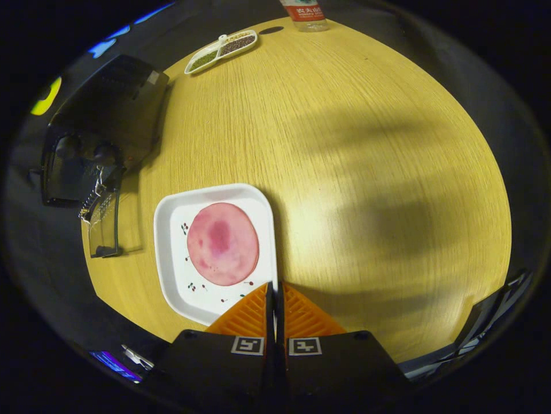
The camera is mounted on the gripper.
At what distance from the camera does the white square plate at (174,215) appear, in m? 0.188 m
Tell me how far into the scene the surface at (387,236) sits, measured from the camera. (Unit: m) 0.111 m
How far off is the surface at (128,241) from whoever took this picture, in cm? 24.4 cm
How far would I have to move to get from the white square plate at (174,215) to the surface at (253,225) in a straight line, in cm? 10.5 cm
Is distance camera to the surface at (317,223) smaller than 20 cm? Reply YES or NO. YES
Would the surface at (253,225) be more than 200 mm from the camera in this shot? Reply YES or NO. NO
